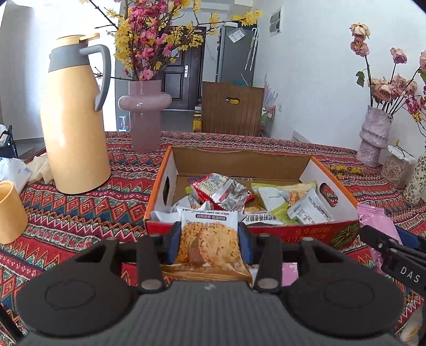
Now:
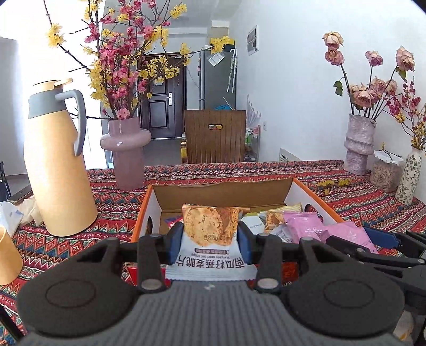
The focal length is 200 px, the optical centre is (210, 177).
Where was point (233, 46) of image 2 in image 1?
[255, 26]
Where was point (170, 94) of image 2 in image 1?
[186, 67]
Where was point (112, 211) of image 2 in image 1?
[126, 171]
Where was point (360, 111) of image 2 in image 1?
[379, 104]
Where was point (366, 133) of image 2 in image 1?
[382, 127]
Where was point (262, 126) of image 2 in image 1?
[278, 106]
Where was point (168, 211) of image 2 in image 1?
[184, 174]
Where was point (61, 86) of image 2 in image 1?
[86, 41]
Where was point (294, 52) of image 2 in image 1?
[318, 38]
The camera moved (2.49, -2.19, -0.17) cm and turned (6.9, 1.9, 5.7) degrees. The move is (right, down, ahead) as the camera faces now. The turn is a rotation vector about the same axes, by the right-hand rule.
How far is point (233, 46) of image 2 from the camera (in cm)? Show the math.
In image 1: (255, 26)
Lens distortion: too large to triangulate
Depth by eye ≈ 269.2 cm
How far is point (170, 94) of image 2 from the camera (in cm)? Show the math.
In image 1: (186, 67)
Lens distortion: too large to triangulate
Depth by eye ≈ 443.9 cm
